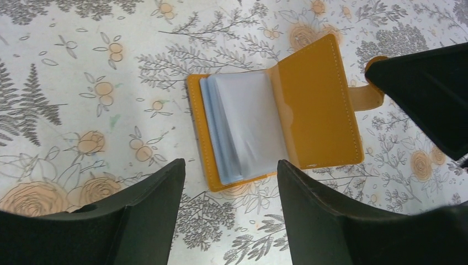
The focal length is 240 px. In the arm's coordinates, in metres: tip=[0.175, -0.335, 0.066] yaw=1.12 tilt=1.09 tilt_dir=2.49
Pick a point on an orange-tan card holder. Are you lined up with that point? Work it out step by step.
Orange-tan card holder: at (309, 105)
Where the gripper would land, going straight down: (209, 168)
Offset right in the image ≈ 0.074 m
Offset up in the image ≈ 0.051 m
Image right, in the arm's axes = (cos(yaw), sin(yaw)) = (cos(1.12), sin(1.12)) = (0.436, 0.900)
Image up, in the arm's axes = (-sin(yaw), cos(yaw)) = (-0.900, 0.436)
Move = offset right × image right + offset up × image up = 0.074 × (0.436, 0.900) + 0.051 × (-0.900, 0.436) = (-0.014, 0.089) m
New position = tip + move = (0.175, -0.335) + (-0.014, 0.089) = (0.161, -0.246) m
Length of the move = √((-0.014)² + 0.089²) = 0.090 m
Lined up (within 0.02 m)? 0.090 ≥ 0.02, so no
